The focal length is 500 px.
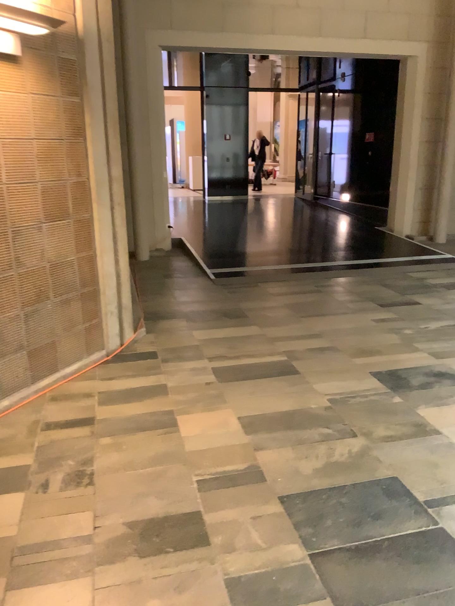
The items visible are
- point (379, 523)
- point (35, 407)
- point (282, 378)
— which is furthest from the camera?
point (282, 378)

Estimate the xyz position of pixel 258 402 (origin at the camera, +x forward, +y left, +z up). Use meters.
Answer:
(3.12, -0.18, -0.63)

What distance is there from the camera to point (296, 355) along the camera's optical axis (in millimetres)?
3842

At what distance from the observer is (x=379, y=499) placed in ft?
7.32

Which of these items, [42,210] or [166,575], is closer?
[166,575]

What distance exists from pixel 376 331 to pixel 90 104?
2855 millimetres

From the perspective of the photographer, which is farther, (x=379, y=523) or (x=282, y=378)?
(x=282, y=378)

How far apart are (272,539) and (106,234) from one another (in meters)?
2.50

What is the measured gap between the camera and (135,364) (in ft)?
12.1

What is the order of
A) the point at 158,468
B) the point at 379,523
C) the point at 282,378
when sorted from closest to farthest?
1. the point at 379,523
2. the point at 158,468
3. the point at 282,378

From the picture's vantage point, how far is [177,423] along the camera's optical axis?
2.88 meters

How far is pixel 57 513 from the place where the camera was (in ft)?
7.12

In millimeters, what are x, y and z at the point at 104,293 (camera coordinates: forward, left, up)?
(3811, 938, 58)

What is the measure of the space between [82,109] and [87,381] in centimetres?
183

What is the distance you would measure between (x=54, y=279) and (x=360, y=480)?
2.21 meters

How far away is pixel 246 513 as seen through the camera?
2.15 metres

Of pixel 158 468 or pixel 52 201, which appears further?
pixel 52 201

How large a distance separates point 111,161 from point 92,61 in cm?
66

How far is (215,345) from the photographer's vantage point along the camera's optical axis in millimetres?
4039

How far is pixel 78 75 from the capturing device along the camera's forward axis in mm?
3303

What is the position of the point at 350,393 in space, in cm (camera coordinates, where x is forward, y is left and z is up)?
(323, -78, -59)

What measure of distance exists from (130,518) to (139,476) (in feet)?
0.95

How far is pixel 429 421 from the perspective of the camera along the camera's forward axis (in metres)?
2.85
